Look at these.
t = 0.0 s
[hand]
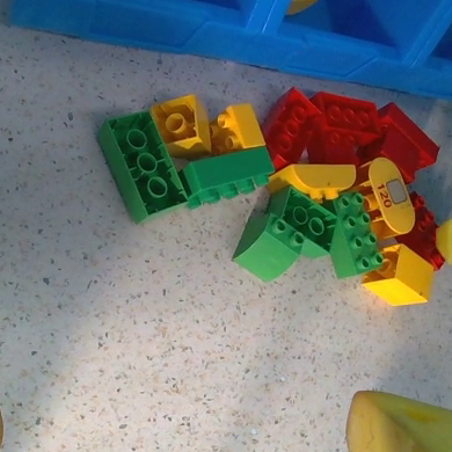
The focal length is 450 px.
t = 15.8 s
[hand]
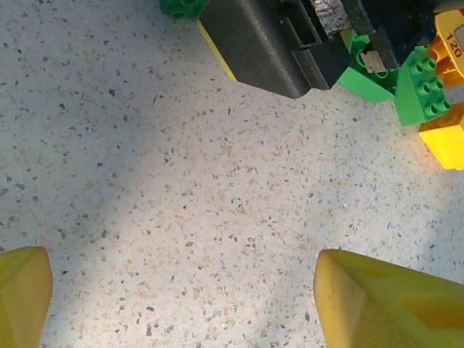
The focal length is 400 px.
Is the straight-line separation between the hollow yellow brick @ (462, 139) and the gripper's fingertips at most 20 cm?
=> no
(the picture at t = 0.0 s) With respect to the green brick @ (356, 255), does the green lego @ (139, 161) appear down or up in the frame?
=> up
